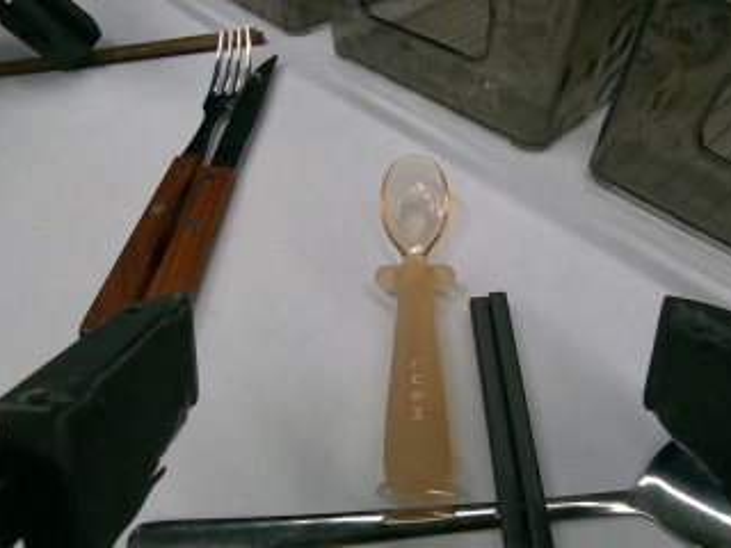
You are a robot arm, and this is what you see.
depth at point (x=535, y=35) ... 192 millimetres
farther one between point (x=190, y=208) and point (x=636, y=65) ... point (x=190, y=208)
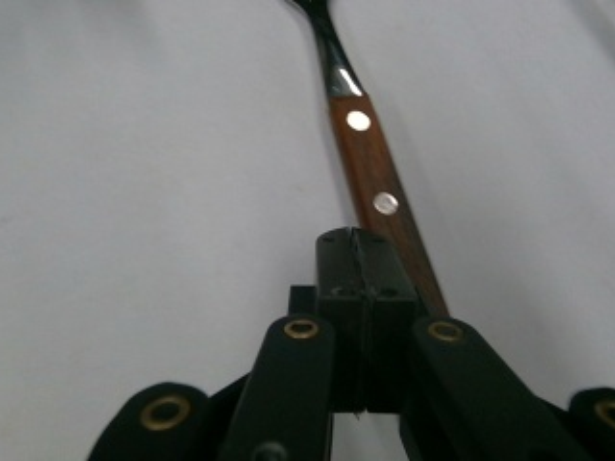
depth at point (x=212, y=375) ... 110 millimetres
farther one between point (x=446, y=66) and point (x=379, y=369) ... point (x=446, y=66)
